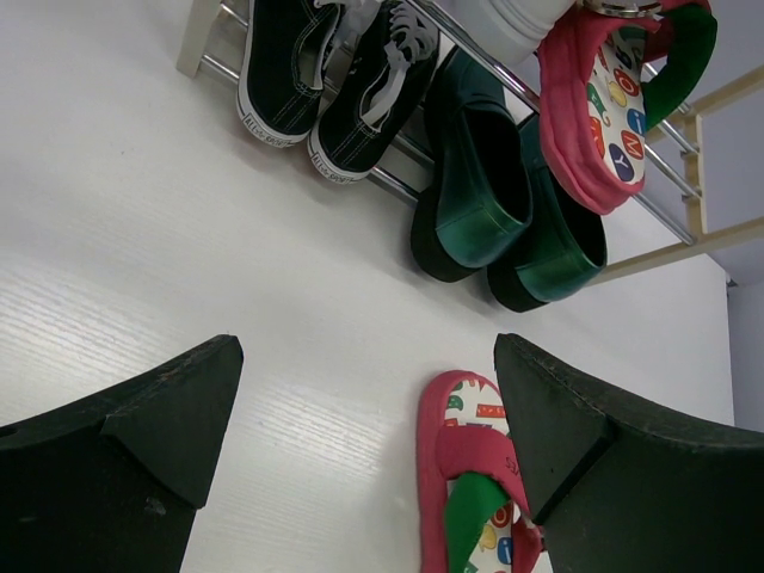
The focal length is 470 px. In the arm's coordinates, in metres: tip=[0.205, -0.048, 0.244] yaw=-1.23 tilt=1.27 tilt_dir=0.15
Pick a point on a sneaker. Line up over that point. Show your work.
Sneaker: pixel (394, 65)
Spot straight below the gripper: (206, 403)
Offset right in the picture ≈ 0.096 m
Offset up in the picture ≈ 0.270 m
Picture right, in the arm's axes = (cos(yaw), sin(yaw)) = (cos(-1.23), sin(-1.23)) = (0.334, -0.942)
Picture up, in the arm's axes = (-sin(yaw), cos(yaw)) = (0.942, 0.334)
Move = offset right × picture right + offset up × picture up = 0.096 × (0.334, -0.942) + 0.270 × (0.942, 0.334) = (0.286, 0.000) m
Target = tip + move = (0.205, -0.048) + (0.286, 0.000) = (0.491, -0.048) m
Distance to move = √(0.286² + 0.000²) = 0.286 m
Lined up to begin with (within 0.02 m)? 0.286 ≥ 0.02, so no
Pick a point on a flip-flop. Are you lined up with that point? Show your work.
Flip-flop: pixel (473, 534)
Spot straight below the gripper: (206, 403)
Offset right in the picture ≈ 0.194 m
Offset up in the picture ≈ -0.095 m
Picture right, in the arm's axes = (cos(yaw), sin(yaw)) = (cos(-1.23), sin(-1.23)) = (0.334, -0.942)
Picture up, in the arm's axes = (-sin(yaw), cos(yaw)) = (0.942, 0.334)
Move = offset right × picture right + offset up × picture up = 0.194 × (0.334, -0.942) + (-0.095) × (0.942, 0.334) = (-0.025, -0.214) m
Target = tip + move = (0.205, -0.048) + (-0.025, -0.214) = (0.180, -0.262) m
Distance to move = √((-0.025)² + (-0.214)²) = 0.215 m
Lined up (within 0.02 m)? 0.215 ≥ 0.02, so no
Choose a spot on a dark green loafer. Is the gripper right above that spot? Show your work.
Dark green loafer: pixel (475, 208)
Spot straight below the gripper: (206, 403)
Offset right in the picture ≈ 0.169 m
Offset up in the picture ≈ 0.154 m
Picture right, in the arm's axes = (cos(yaw), sin(yaw)) = (cos(-1.23), sin(-1.23)) = (0.334, -0.942)
Picture up, in the arm's axes = (-sin(yaw), cos(yaw)) = (0.942, 0.334)
Move = offset right × picture right + offset up × picture up = 0.169 × (0.334, -0.942) + 0.154 × (0.942, 0.334) = (0.202, -0.108) m
Target = tip + move = (0.205, -0.048) + (0.202, -0.108) = (0.407, -0.156) m
Distance to move = √(0.202² + (-0.108)²) = 0.229 m
Lined up (within 0.02 m)? 0.229 ≥ 0.02, so no
